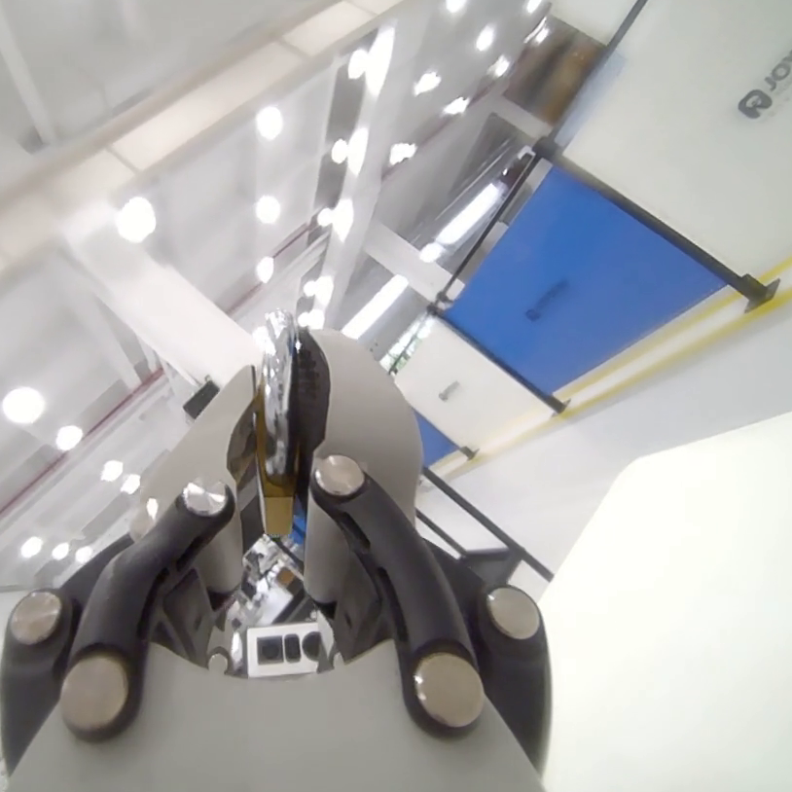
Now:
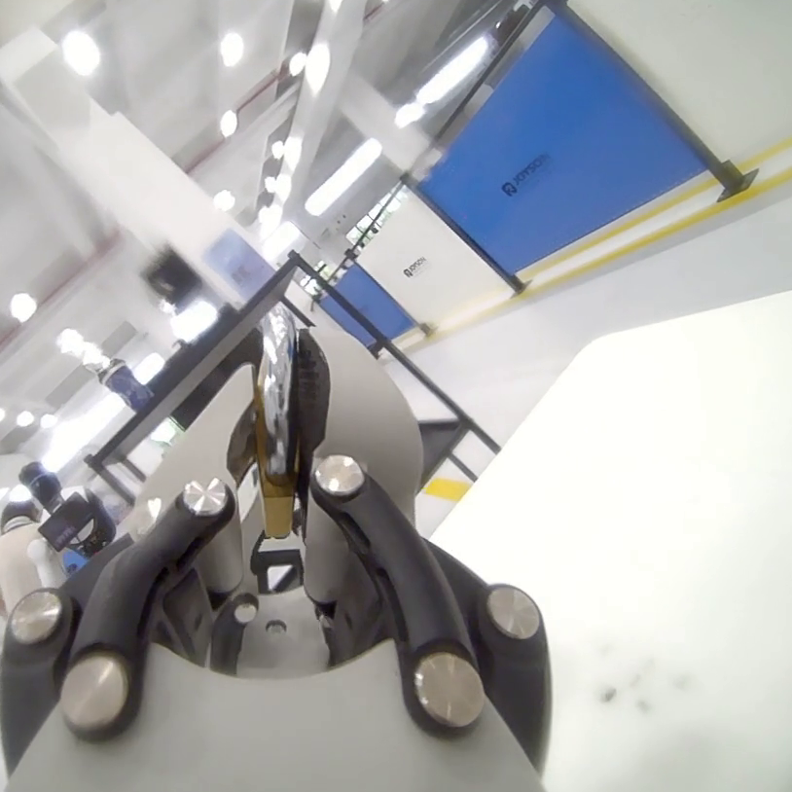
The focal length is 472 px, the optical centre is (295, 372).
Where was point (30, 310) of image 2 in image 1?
[76, 441]
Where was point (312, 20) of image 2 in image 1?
[337, 182]
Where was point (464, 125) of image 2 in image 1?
[483, 258]
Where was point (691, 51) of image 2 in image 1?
[688, 180]
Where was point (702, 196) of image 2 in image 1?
[729, 308]
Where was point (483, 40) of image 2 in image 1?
[492, 186]
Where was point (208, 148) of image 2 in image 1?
[247, 291]
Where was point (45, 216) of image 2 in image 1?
[97, 354]
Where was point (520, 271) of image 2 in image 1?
[557, 391]
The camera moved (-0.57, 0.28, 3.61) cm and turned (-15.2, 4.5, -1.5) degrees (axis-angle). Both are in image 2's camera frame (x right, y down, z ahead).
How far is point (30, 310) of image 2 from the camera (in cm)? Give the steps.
In image 1: (76, 441)
Lens distortion: small
With the camera's turn undone = (76, 441) rotated by (15.2, -4.5, 1.5) degrees = (29, 309)
Disparity in x = 29 - 30 = -1 px, too small to triangulate
Depth by eye ≈ 492.3 cm
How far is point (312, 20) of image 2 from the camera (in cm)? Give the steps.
In image 1: (337, 182)
Lens distortion: too large to triangulate
Depth by eye ≈ 444.1 cm
